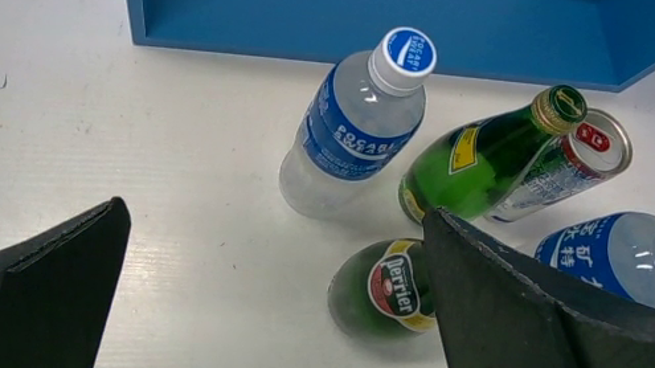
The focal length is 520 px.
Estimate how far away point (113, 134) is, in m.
0.424
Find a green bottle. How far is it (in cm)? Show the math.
Pixel: (380, 298)
Edge pixels: (369, 246), (387, 340)
Apparent span = sqrt((387 - 369)^2 + (340 - 246)^2) = 96 px
Physical span ≈ 6.0 cm
Depth = focal length * physical span / apparent span = 520 * 6.0 / 96 = 32.5 cm
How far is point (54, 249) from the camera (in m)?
0.108
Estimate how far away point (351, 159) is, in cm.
31.9
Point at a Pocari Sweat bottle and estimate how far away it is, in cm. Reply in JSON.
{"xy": [638, 257], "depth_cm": 28.3}
